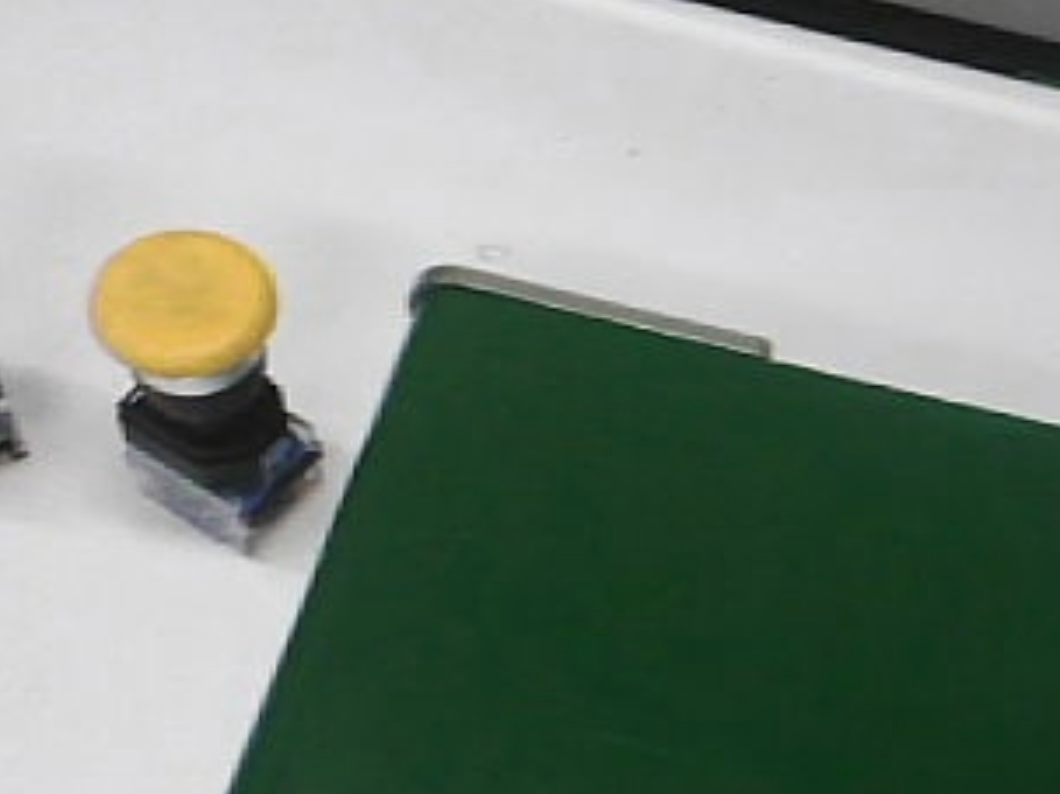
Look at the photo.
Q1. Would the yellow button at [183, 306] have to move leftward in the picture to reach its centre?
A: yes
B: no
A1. B

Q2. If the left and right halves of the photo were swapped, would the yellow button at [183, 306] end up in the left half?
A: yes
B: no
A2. B

